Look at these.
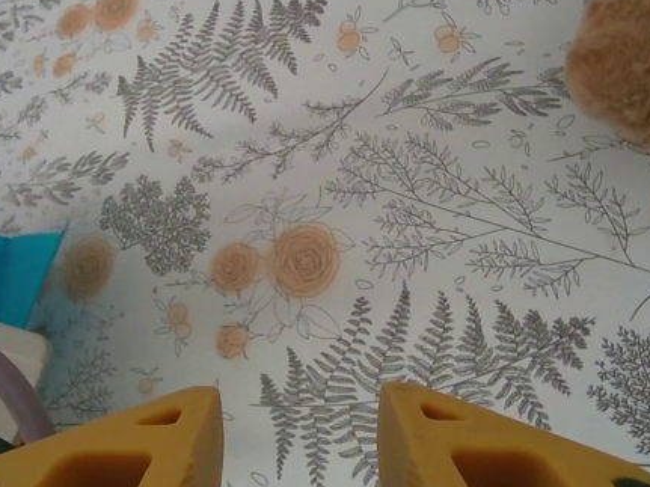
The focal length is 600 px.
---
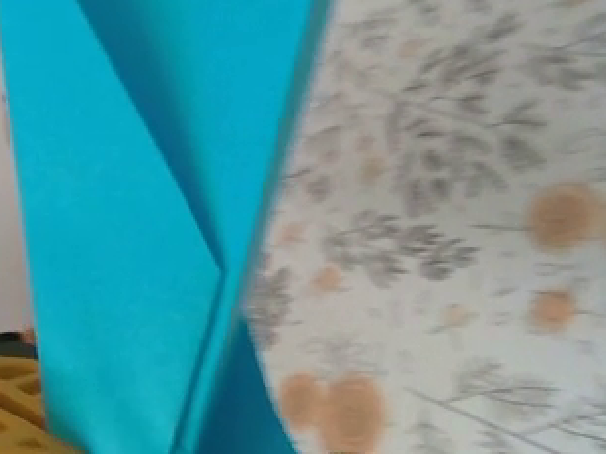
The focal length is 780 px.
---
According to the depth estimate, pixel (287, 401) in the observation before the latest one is 29.9cm from the camera.
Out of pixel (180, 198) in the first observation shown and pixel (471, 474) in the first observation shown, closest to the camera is pixel (471, 474) in the first observation shown.
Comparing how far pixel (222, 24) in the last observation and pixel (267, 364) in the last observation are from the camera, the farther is pixel (267, 364) in the last observation.
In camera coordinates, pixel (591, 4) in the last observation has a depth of 34.3cm.
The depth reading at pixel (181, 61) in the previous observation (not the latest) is 38.1cm.
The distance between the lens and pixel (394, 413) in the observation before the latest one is 8.4cm.
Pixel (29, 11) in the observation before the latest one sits 45.5cm from the camera.
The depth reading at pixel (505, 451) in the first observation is 7.4cm.
